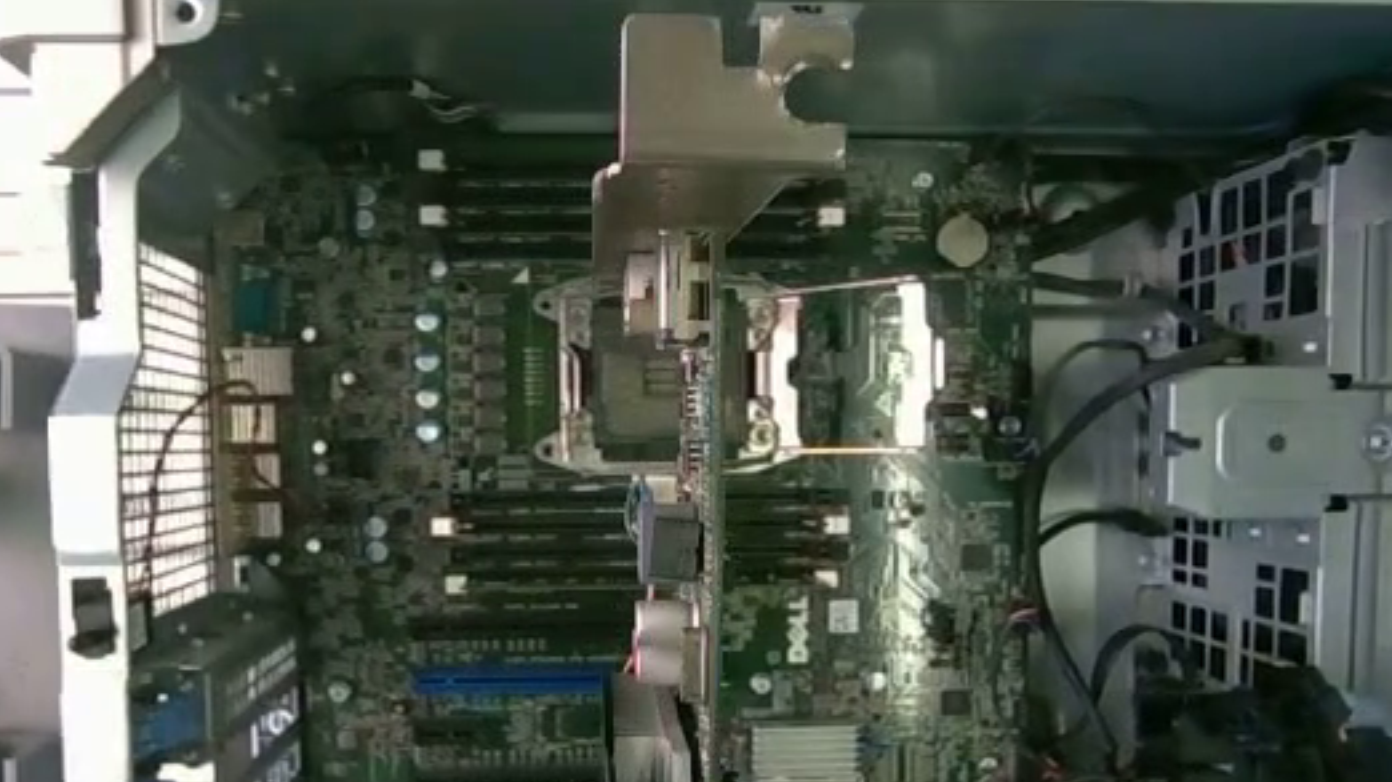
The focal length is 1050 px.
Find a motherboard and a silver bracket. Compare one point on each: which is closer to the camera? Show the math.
Motherboard: pixel (444, 415), depth ≈ 40.1 cm
Silver bracket: pixel (1257, 441), depth ≈ 33.3 cm
Compare the depths: 33.3 < 40.1
Closer: silver bracket
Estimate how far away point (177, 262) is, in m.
0.335
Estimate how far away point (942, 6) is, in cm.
26.3
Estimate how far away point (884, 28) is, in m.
0.287
